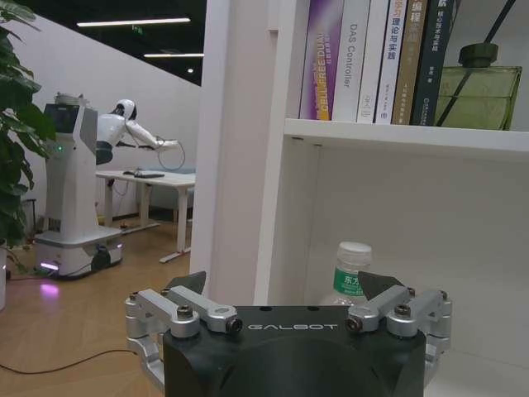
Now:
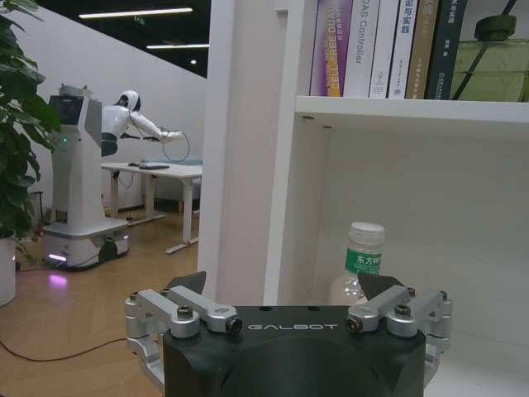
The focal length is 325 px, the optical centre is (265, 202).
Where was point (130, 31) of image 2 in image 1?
[127, 40]
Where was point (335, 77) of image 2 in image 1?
[324, 99]
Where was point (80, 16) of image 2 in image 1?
[78, 24]
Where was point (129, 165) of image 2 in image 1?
[124, 173]
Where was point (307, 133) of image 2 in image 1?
[296, 152]
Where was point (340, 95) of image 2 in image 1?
[329, 118]
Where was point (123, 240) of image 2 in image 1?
[117, 248]
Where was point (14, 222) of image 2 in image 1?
[6, 230]
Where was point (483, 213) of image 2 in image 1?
[470, 231]
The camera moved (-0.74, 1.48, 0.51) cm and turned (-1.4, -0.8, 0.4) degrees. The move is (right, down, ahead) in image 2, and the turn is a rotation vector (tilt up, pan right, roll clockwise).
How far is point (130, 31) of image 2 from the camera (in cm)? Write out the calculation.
Same point in image 1: (127, 40)
Lens distortion: small
With the camera's turn undone = (127, 40) rotated by (1.4, 0.8, -0.4) degrees = (129, 32)
Parallax in x = 129 - 130 = -1 px, too small to triangulate
Depth by eye ≈ 579.5 cm
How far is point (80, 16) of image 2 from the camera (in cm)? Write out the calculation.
Same point in image 1: (78, 24)
Lens distortion: small
With the camera's turn undone = (78, 24) rotated by (1.4, 0.8, -0.4) degrees = (80, 16)
Parallax in x = 80 - 80 = 0 px, too small to triangulate
Depth by eye ≈ 551.3 cm
